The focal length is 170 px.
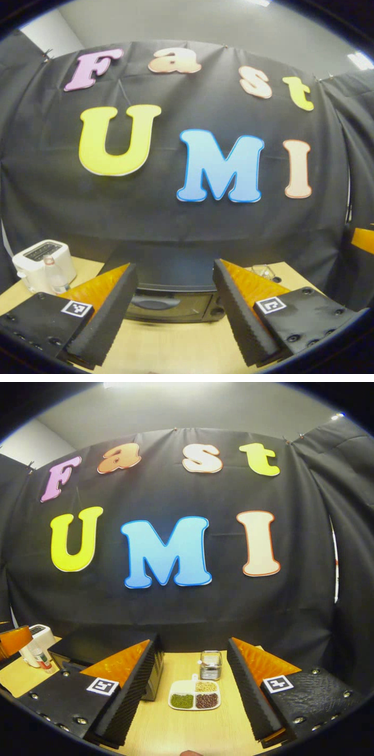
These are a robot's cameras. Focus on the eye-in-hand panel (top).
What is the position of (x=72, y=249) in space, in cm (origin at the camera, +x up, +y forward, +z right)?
(-36.2, 66.3, -57.2)

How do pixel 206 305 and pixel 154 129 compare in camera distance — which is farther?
pixel 154 129

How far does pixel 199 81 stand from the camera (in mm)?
667

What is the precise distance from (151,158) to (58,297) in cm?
66.5

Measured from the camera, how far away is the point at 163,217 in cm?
72.4

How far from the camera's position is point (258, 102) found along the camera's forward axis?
0.72m

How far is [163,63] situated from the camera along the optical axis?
64.3cm

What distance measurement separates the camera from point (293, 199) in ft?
2.50

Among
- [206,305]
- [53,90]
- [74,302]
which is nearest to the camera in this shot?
[74,302]

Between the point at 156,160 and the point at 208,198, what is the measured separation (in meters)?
0.29

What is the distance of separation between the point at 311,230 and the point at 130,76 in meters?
1.39

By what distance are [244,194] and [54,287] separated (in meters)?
0.83

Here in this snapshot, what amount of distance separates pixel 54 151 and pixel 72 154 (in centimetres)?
10.8

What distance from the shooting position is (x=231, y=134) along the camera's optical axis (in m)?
0.72

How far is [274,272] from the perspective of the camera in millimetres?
592

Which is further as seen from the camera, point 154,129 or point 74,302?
point 154,129

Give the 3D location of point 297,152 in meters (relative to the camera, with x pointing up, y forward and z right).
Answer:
(0.201, 0.723, 0.569)

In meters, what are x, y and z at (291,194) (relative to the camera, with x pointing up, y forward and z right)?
(-0.038, 0.741, 0.528)

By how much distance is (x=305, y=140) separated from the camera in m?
0.78

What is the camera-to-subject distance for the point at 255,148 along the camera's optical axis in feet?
2.33

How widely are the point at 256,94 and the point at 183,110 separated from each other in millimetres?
408

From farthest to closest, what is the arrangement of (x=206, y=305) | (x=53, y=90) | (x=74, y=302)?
(x=53, y=90) > (x=206, y=305) > (x=74, y=302)
